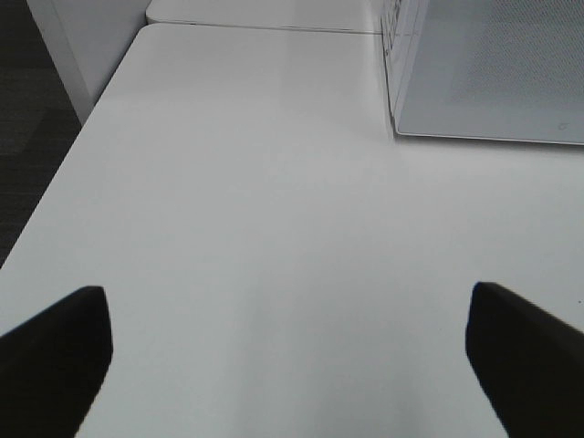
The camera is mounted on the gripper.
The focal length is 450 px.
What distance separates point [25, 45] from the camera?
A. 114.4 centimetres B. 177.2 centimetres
B
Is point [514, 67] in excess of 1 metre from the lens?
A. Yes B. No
B
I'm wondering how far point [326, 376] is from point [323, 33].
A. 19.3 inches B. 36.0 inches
A
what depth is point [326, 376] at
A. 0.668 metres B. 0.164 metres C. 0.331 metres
C
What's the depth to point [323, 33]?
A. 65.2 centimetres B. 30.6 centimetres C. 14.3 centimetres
A
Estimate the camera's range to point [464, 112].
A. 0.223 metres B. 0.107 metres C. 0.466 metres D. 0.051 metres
C
